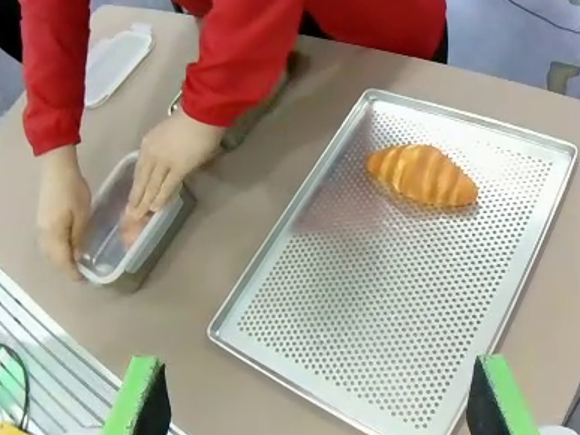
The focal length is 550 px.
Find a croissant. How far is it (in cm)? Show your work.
Location: (423, 174)
Edge pixels: (372, 177), (471, 177)
Size in pixels = 471 - 372 = 99 px
Real size ≈ 12.0 cm
Depth = focal length × real size / size in pixels = 550 × 12.0 / 99 = 66.7 cm
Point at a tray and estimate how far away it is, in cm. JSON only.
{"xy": [394, 278], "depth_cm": 61.2}
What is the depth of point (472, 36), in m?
1.972
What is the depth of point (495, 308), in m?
0.555
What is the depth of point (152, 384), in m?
0.121
